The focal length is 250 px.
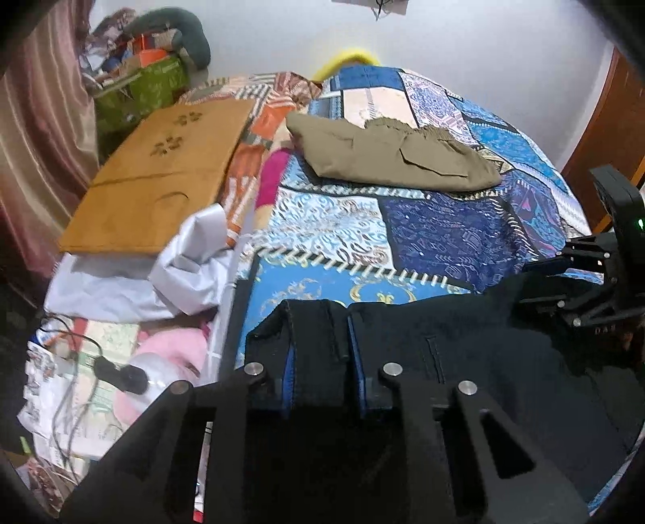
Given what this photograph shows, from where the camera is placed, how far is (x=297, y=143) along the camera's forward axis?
13.05 inches

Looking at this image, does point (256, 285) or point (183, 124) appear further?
point (183, 124)

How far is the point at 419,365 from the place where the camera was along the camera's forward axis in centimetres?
11.2

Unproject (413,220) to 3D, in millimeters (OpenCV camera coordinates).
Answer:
(101, -45, 265)

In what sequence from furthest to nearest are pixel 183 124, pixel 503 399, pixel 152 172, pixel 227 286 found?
pixel 183 124
pixel 152 172
pixel 227 286
pixel 503 399

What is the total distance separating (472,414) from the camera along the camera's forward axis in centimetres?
5.4

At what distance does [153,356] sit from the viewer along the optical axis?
0.621 feet

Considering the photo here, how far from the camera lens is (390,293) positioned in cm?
18.0

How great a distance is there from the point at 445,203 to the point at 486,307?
195 mm

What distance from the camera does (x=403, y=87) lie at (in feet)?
1.713

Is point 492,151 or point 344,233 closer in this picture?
point 344,233

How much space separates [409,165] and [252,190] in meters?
0.252

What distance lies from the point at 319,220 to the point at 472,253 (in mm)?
173

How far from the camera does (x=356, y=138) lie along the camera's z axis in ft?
1.077

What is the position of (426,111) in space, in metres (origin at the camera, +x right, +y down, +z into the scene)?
(0.254, -0.367, 0.494)

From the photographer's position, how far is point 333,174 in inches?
11.70

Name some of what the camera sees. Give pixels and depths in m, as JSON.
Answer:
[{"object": "wooden board", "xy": [161, 177], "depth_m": 0.347}, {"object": "black pants", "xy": [463, 362], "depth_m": 0.124}]

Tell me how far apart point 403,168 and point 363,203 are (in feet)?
0.298
